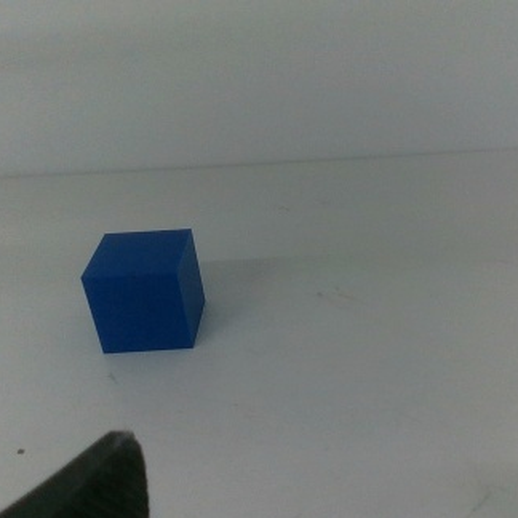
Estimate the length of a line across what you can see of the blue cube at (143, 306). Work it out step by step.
Real size ≈ 6.7 cm
Endpoints: (139, 233), (146, 351)
Size in pixels = sqrt((146 - 139)^2 + (351 - 233)^2) = 118 px
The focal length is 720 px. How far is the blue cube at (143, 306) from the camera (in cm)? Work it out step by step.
Distance from the camera = focal length * real size / size in pixels = 720 * 6.7 / 118 = 40.9 cm
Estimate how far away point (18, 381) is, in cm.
38.4
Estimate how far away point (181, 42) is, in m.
0.602
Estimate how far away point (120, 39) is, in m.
0.602
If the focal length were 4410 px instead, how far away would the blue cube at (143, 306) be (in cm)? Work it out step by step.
Distance from the camera = focal length * real size / size in pixels = 4410 * 6.7 / 118 = 250.4 cm
